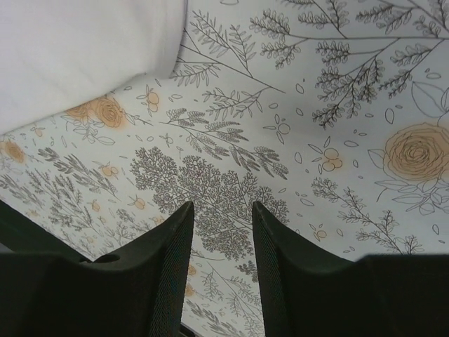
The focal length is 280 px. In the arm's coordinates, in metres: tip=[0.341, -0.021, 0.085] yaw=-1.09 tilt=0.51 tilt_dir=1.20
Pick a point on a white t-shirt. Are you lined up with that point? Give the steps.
White t-shirt: pixel (77, 49)
Spot straight below the gripper: (257, 153)
Gap right in the image: about -0.154 m
Gap up in the image: about 0.069 m
Image right, in the arm's axes = (cos(yaw), sin(yaw)) = (cos(-1.09), sin(-1.09)) = (0.462, -0.887)
Image up, in the arm's axes = (-sin(yaw), cos(yaw)) = (0.887, 0.462)
Move = gap right * image right + gap up * image up = -0.154 * (0.462, -0.887) + 0.069 * (0.887, 0.462) = (-0.010, 0.168) m
Goal = tip + move = (0.341, -0.021) + (-0.010, 0.168) = (0.331, 0.147) m
Distance to move = sqrt((-0.010)^2 + 0.168^2) = 0.168 m
Lined up (within 0.02 m)? 0.168 >= 0.02, so no
